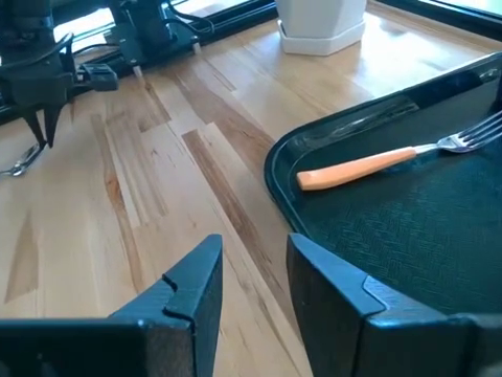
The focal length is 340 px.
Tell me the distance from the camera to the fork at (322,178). 0.30 meters
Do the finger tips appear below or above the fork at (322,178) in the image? below
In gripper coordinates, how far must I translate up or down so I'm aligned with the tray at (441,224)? down: 0.06 meters
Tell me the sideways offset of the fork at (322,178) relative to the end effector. right: 0.08 meters
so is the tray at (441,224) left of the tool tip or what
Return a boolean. false
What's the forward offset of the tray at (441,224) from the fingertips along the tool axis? 0.14 meters
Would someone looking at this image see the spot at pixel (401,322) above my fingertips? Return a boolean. false
